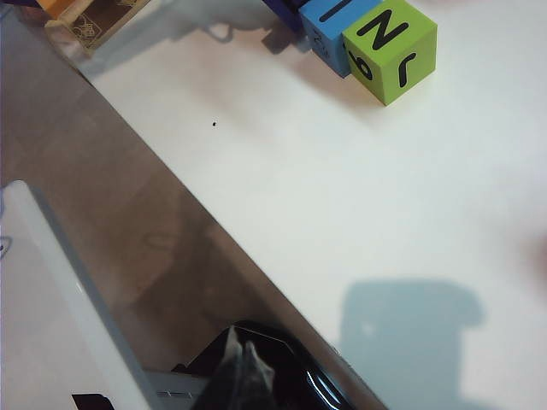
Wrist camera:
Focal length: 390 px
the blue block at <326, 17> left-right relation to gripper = right
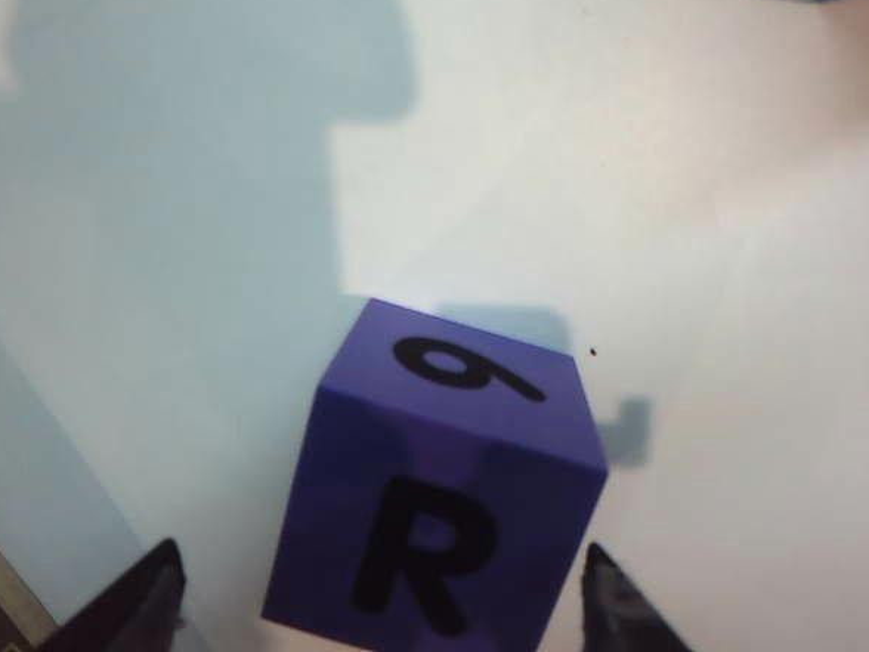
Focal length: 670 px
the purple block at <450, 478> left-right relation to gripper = right
